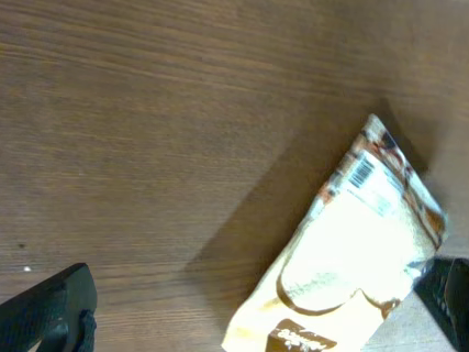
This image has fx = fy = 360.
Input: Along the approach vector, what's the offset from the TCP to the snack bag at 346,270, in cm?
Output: ~15.3cm
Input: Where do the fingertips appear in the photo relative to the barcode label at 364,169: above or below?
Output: below
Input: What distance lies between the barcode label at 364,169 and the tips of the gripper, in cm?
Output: ~21.4cm
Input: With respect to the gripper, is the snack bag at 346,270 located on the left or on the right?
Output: right
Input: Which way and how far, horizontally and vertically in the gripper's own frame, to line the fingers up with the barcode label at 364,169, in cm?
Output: 7.5cm right / 6.9cm down
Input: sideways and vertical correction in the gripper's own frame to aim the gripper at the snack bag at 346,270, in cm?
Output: 6.1cm right / 14.4cm down
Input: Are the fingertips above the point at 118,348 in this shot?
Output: yes
